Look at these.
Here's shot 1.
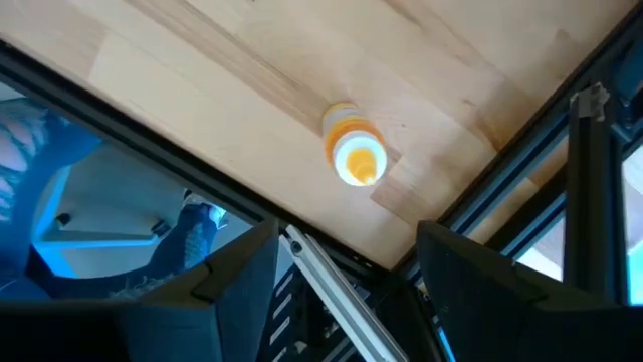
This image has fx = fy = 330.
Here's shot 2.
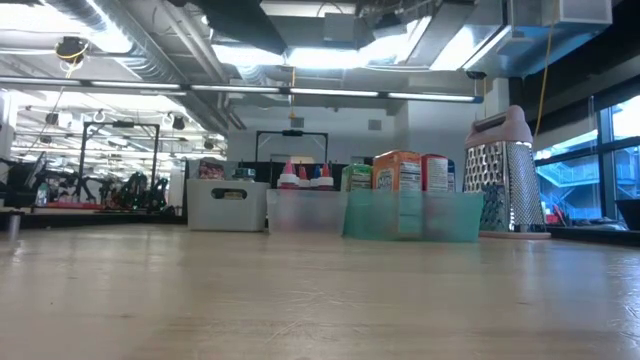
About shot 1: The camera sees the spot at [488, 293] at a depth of 6.9 cm.
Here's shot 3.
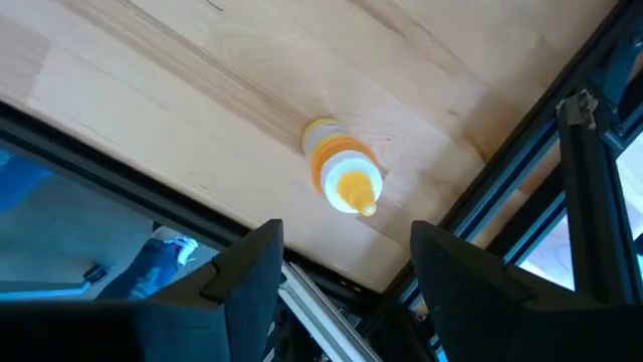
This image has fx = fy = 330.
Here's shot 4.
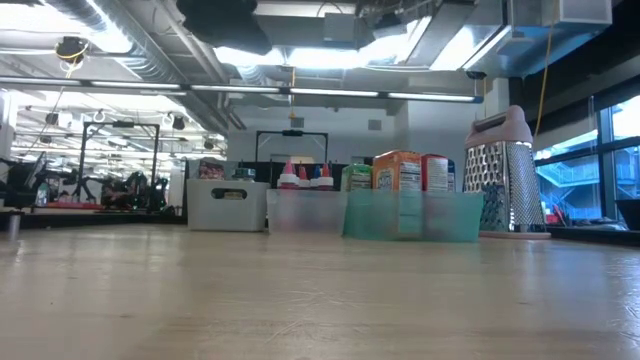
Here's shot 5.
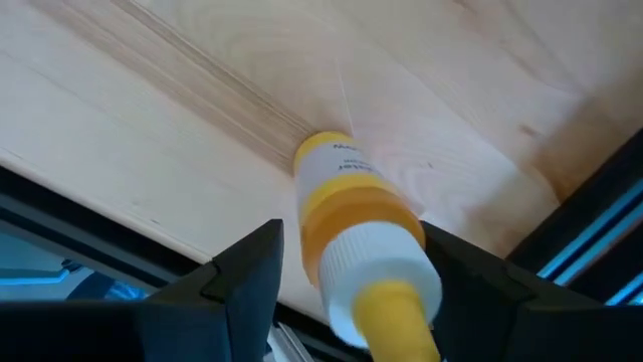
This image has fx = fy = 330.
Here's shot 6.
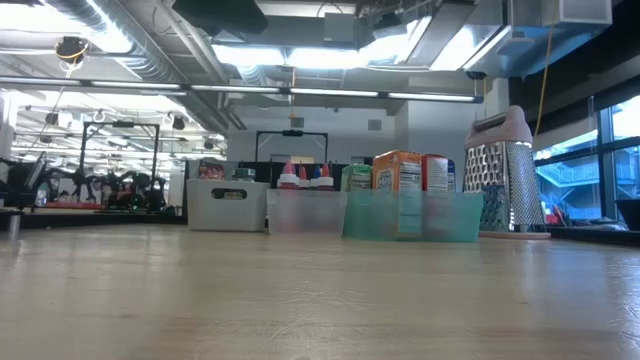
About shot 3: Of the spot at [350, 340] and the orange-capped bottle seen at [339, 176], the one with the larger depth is the spot at [350, 340].
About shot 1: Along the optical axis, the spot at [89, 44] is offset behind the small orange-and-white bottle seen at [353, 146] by 6.4 cm.
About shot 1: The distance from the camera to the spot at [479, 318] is 7.2 cm.
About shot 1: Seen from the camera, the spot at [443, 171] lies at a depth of 27.9 cm.
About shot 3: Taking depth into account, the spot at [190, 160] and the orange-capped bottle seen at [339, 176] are 13.3 cm apart.
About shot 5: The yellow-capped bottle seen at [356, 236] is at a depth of 7.5 cm.
